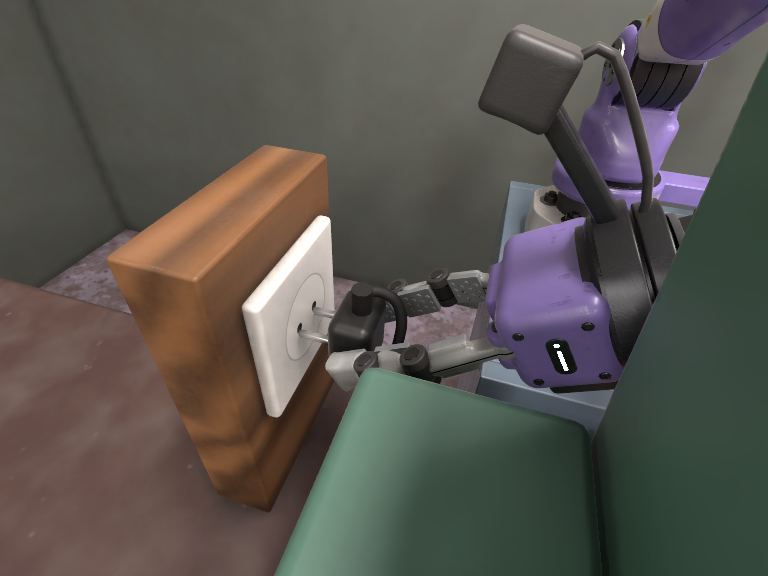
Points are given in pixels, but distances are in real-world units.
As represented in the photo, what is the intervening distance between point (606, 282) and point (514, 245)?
54 mm

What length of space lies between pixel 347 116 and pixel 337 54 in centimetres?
16.0

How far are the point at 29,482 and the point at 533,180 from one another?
1.19 meters

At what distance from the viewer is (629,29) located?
40.0 cm

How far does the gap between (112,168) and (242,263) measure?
5.894 ft

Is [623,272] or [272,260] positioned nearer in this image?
[623,272]

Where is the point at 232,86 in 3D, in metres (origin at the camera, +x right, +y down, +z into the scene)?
(-0.456, -0.607, 1.258)

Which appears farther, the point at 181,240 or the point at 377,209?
the point at 377,209

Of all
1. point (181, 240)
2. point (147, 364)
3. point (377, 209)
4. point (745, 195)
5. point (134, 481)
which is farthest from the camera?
point (377, 209)

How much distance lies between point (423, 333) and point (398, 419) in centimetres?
127.3

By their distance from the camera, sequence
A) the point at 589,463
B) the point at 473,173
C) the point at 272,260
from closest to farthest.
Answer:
the point at 589,463
the point at 272,260
the point at 473,173

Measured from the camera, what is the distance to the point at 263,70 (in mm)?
1200

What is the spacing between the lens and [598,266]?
0.471 ft

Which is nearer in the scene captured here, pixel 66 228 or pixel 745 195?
pixel 745 195

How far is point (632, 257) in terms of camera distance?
0.446ft

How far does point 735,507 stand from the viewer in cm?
6.7

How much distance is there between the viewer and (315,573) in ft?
0.35

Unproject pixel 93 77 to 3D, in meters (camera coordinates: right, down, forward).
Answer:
(-0.961, -0.696, 1.381)

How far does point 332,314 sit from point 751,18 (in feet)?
1.15

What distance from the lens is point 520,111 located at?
129 mm

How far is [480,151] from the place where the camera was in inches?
45.73

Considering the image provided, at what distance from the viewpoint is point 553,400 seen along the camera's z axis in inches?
14.29

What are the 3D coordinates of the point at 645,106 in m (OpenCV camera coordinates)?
(0.267, -0.185, 0.426)
